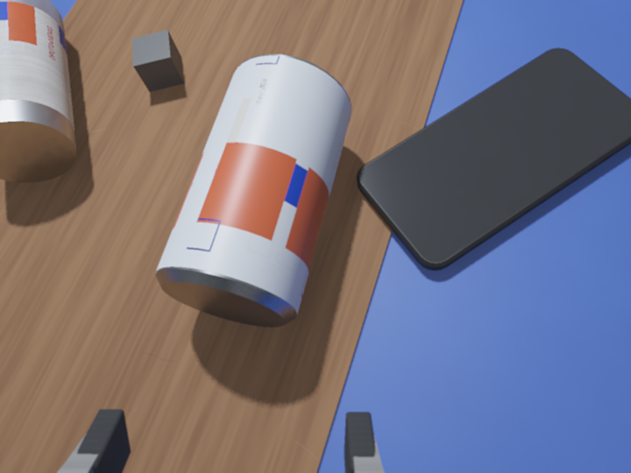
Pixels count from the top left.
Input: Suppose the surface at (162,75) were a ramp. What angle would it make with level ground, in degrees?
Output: 90°
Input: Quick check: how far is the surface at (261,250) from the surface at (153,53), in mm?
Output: 178 mm
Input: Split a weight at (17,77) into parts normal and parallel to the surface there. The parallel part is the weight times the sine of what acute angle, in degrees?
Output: 29°
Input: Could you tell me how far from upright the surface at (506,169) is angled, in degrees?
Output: 90°
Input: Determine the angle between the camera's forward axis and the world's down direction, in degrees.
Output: 26°
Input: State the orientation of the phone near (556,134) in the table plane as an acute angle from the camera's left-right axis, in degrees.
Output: 32°
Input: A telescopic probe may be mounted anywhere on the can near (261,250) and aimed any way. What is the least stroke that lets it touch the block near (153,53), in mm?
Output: 62 mm
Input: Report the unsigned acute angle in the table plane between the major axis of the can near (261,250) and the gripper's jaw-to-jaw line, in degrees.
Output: 76°
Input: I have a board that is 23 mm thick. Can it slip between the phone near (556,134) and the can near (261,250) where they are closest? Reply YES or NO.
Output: NO
